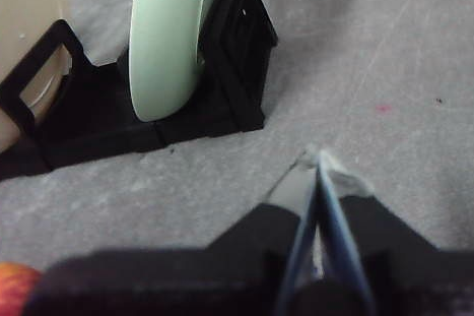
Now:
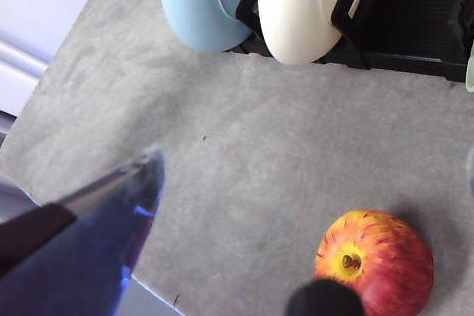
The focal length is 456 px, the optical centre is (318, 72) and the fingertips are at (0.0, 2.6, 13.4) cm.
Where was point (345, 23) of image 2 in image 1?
[17, 109]
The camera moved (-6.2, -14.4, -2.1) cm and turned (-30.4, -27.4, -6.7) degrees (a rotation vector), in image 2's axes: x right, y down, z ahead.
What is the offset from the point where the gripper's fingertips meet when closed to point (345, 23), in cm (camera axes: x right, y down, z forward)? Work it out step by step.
Same point in image 1: (17, 109)
Lens distortion: small
With the camera's turn undone = (17, 109) rotated by (30.4, 27.4, 6.7) degrees = (269, -159)
Shift in y = -159 - 23 = -182 px
Pixels from centre = -159 - 72 = -231 px
Depth = (focal length * move down - pixels from centre * move ahead) / shift = (456 * (-14.4) - (-231) * (-2.1)) / (-182) = (-6566.4 - 485.1) / (-182) = -7051.5 / (-182) = 38.7 cm
Right of the camera = (x - centre x) * depth / focal length = (345 - 318) * 38.7 / 456 = 2.3 cm
Down from the camera = (y - centre y) * depth / focal length = (23 - 72) * 38.7 / 456 = -4.2 cm
Offset = (right, down, depth) - fingertips = (2.3, -4.2, 38.7) - (0.0, 2.6, 13.4) = (2.3, -6.8, 25.3) cm
Is that point where the fingertips would close? no
